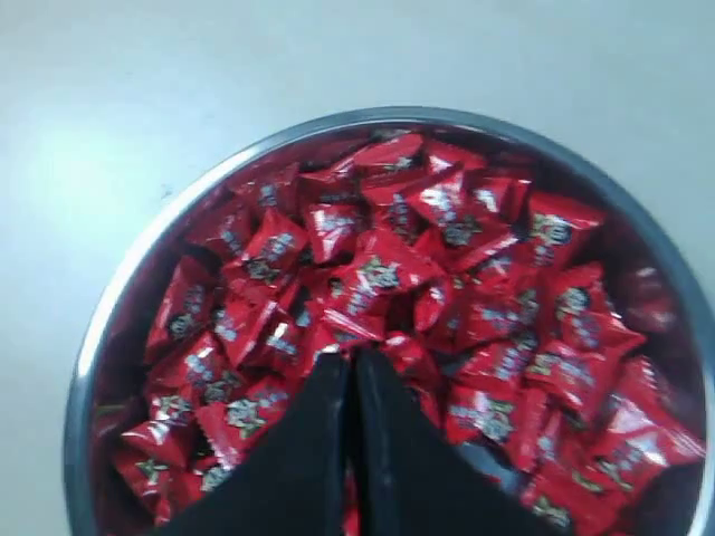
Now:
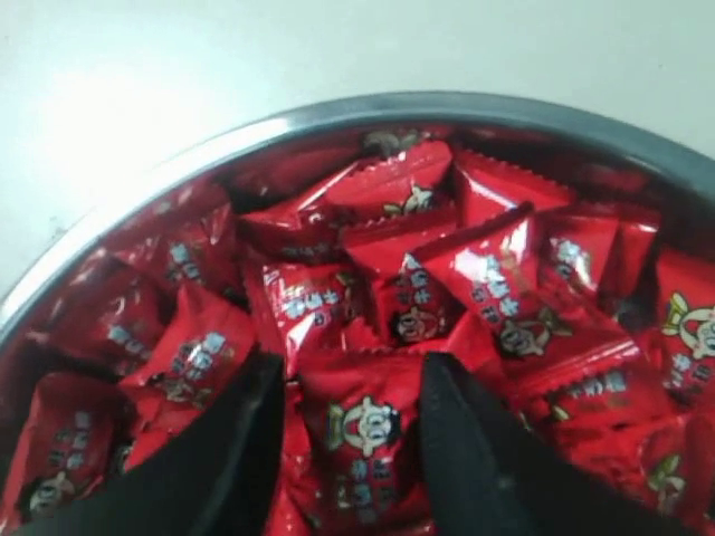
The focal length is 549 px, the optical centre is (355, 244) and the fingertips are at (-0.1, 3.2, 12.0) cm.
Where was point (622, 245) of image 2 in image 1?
[512, 190]
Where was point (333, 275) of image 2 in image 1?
[350, 210]
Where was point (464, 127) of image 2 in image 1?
[428, 126]
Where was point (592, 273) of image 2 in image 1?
[496, 204]
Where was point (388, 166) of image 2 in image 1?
[386, 146]
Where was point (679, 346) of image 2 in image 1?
[539, 241]
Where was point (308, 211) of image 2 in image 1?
[338, 172]
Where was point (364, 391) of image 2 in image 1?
[372, 258]
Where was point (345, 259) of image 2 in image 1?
[357, 202]
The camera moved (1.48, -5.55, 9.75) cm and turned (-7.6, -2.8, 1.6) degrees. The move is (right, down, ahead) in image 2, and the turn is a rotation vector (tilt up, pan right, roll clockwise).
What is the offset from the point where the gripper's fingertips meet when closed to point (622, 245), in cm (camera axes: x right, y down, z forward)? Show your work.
In image 1: (512, 190)
Lens distortion: small
Without the rotation = (512, 190) rotated by (7.6, 2.8, -1.6) degrees = (543, 109)
Disparity in y = 109 - 245 = -136 px
Pixels from centre = 109 - 244 = -135 px
Depth = (focal length * move down - pixels from centre * move ahead) / disparity = (549 * (-5.55) - (-135) * 9.75) / (-136) = (-3046.95 - (-1316.25)) / (-136) = -1730.7 / (-136) = 12.7 cm
Right of the camera = (x - centre x) * depth / focal length = (622 - 355) * 12.7 / 549 = 6.2 cm
Down from the camera = (y - centre y) * depth / focal length = (245 - 244) * 12.7 / 549 = 0.0 cm
From the fingertips = (right, down, depth) - fingertips = (6.2, 0.0, 12.7) - (-0.1, 3.2, 12.0) = (6.3, -3.2, 0.7) cm
Is that point where the fingertips would close? no
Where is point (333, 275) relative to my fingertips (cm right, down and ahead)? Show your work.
In image 1: (350, 210)
Lens distortion: small
Without the rotation = (350, 210) rotated by (7.6, 2.8, -1.6) degrees = (375, 136)
Disparity in y = 136 - 275 = -139 px
Pixels from centre = 136 - 244 = -108 px
Depth = (focal length * move down - pixels from centre * move ahead) / disparity = (549 * (-5.55) - (-108) * 9.75) / (-139) = (-3046.95 - (-1053)) / (-139) = -1993.95 / (-139) = 14.3 cm
Right of the camera = (x - centre x) * depth / focal length = (333 - 355) * 14.3 / 549 = -0.6 cm
Down from the camera = (y - centre y) * depth / focal length = (275 - 244) * 14.3 / 549 = 0.8 cm
From the fingertips = (right, down, depth) - fingertips = (-0.6, 0.8, 14.3) - (-0.1, 3.2, 12.0) = (-0.5, -2.4, 2.3) cm
Is that point where the fingertips would close? no
